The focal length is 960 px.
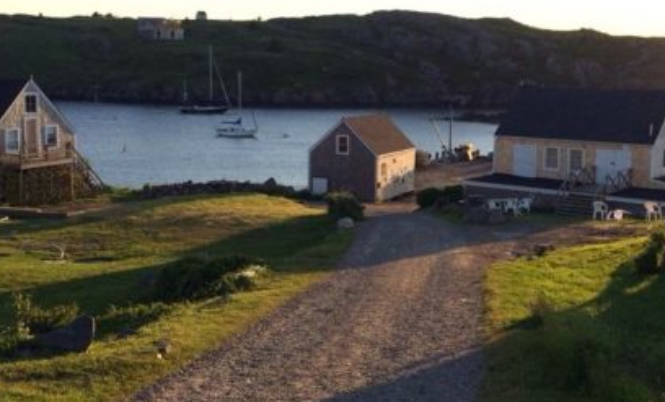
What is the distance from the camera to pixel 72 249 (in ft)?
135

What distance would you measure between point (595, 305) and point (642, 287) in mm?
2730

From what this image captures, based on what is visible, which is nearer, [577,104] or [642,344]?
[642,344]

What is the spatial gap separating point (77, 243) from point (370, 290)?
20961 mm

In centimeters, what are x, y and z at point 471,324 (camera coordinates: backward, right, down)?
(-2133, 311, 276)

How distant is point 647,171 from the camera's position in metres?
56.6

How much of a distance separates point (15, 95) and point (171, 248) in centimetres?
2978

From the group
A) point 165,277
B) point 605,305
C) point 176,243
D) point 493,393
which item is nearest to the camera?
point 493,393

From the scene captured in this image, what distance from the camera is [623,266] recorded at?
28452mm

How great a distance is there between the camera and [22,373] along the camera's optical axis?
16.4m

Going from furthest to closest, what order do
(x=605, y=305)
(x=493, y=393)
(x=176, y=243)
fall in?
(x=176, y=243) → (x=605, y=305) → (x=493, y=393)

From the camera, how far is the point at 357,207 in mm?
47719

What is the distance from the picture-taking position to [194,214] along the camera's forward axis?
5076cm

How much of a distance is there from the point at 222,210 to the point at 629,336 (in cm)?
3564

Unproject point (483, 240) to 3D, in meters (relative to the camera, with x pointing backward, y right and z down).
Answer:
(-38.74, 6.12, 1.59)

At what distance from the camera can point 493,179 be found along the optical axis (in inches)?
2322

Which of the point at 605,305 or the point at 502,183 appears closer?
the point at 605,305

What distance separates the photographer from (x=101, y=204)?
66648 mm

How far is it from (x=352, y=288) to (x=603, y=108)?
37760 millimetres

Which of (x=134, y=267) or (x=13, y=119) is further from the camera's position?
(x=13, y=119)

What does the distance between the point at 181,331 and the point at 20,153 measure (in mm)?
49616

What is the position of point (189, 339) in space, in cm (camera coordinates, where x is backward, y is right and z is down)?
(-1938, -284, 277)

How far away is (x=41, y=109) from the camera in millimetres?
68296
